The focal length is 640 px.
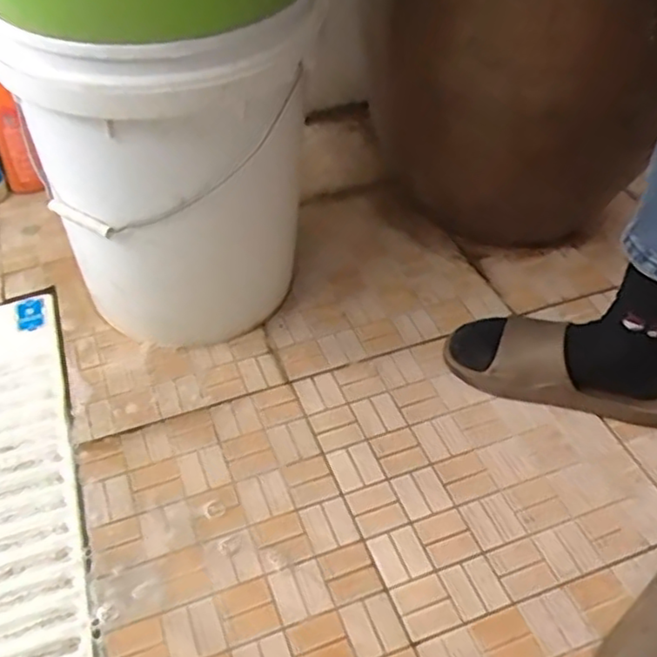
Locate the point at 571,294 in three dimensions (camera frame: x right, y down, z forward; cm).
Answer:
(29.8, -4.1, 82.2)

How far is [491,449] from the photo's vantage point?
0.672 meters

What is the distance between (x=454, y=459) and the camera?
0.663m

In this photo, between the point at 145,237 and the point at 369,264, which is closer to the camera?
the point at 145,237

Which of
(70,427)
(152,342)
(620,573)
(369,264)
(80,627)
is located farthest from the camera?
(369,264)

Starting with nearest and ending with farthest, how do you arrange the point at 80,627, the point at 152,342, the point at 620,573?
the point at 80,627
the point at 620,573
the point at 152,342

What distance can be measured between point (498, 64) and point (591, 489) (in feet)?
1.342

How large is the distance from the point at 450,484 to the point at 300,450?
0.152 m

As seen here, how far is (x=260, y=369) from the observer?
2.382 ft

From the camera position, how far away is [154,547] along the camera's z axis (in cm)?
58.0

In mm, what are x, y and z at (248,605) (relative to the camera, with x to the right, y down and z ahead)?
(-70, 241, 552)

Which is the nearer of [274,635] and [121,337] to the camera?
[274,635]

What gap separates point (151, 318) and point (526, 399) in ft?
1.371

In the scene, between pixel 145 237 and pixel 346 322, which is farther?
pixel 346 322

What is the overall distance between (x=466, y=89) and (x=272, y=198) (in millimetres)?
208

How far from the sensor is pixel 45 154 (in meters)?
0.549

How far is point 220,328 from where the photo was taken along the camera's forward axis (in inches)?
29.02

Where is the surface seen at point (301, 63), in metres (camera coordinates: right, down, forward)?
(-0.023, -0.215, 0.525)

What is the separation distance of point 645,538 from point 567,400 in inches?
5.82

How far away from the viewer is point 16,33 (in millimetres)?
488

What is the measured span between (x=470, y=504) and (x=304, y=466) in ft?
0.541

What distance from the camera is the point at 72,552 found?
57.2 centimetres

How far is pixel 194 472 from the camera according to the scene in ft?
2.082
